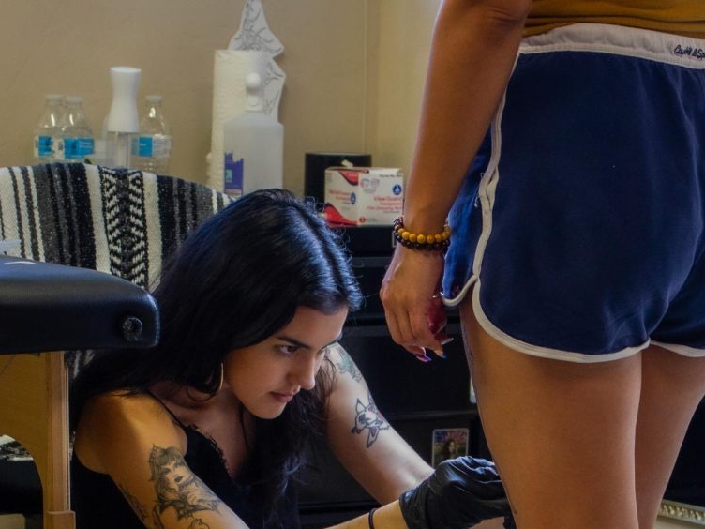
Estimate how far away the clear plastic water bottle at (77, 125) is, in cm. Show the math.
Endpoints: (77, 96), (77, 161)
True size: about 12.2 cm
Apparent size = 161 - 96 = 65 px
Focal length: about 3140 px
Distance from the camera = focal length * true size / apparent size = 3140 * 12.2 / 65 = 589.4 cm
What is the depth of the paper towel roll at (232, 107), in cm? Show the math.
Endpoints: (231, 50), (222, 191)
True size: about 27.4 cm
Apparent size = sqrt((231 - 222)^2 + (191 - 50)^2) = 141 px
Distance from the camera = focal length * true size / apparent size = 3140 * 27.4 / 141 = 610.2 cm
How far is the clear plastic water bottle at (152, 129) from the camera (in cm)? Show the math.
Endpoints: (160, 96), (149, 172)
True size: about 14.6 cm
Apparent size = sqrt((160 - 149)^2 + (172 - 96)^2) = 77 px
Distance from the camera = focal length * true size / apparent size = 3140 * 14.6 / 77 = 595.4 cm
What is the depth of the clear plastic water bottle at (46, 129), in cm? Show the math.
Endpoints: (51, 95), (44, 163)
True size: about 12.8 cm
Apparent size = sqrt((51 - 44)^2 + (163 - 95)^2) = 68 px
Distance from the camera = focal length * true size / apparent size = 3140 * 12.8 / 68 = 591.1 cm
